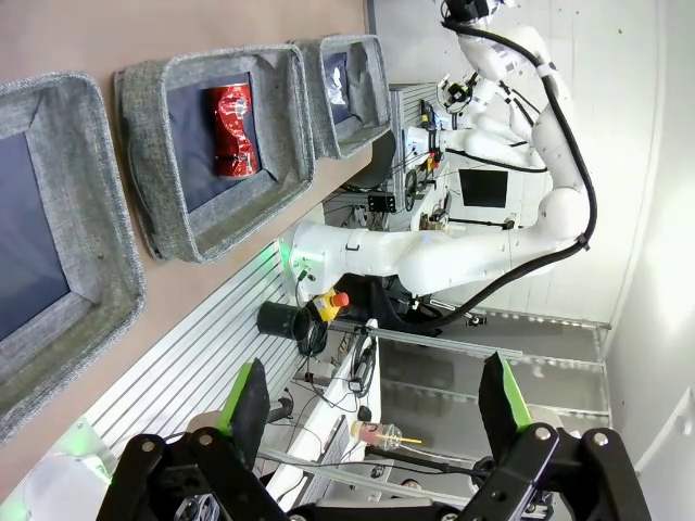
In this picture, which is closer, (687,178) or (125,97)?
(125,97)

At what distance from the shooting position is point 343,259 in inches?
37.28

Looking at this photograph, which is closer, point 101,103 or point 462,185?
point 101,103

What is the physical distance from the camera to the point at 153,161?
0.336m

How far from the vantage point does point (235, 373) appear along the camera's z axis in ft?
2.723

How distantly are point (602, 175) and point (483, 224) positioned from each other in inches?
47.77

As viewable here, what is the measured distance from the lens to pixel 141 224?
0.391m

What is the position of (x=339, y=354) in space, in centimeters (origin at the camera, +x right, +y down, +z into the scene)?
(-4.1, 28.1, 124.4)

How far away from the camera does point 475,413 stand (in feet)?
9.974

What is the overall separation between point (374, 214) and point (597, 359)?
2.860 meters

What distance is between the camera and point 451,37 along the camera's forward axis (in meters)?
2.904

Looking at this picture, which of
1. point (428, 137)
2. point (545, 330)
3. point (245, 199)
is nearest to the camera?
point (245, 199)

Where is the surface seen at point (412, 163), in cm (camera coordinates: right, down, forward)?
(30.9, -53.3, 196.6)

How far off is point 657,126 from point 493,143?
212.9 centimetres

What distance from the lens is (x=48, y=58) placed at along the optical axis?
0.242 meters

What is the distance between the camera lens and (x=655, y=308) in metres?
2.533

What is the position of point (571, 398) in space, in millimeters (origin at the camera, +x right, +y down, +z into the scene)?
(1947, 1170, 2987)

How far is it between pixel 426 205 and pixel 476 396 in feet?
6.057

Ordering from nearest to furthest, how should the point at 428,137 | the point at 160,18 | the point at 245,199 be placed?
the point at 160,18
the point at 245,199
the point at 428,137

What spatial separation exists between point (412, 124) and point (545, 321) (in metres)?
2.920

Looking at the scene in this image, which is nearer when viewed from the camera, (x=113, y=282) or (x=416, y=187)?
(x=113, y=282)

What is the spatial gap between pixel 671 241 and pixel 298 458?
10.141 feet

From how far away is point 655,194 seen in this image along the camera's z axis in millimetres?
2692
